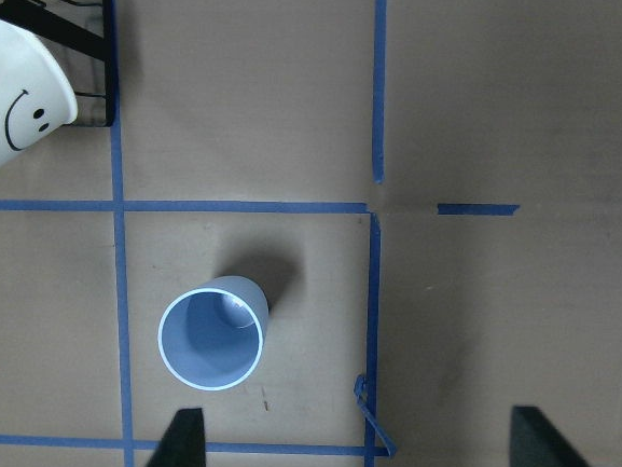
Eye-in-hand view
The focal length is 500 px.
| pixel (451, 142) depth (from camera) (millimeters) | 444 |
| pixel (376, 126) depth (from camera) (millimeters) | 446 |
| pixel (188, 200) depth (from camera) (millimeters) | 467 |
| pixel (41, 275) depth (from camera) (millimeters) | 485 |
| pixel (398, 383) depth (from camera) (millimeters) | 480 |
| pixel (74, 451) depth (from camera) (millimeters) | 510 |
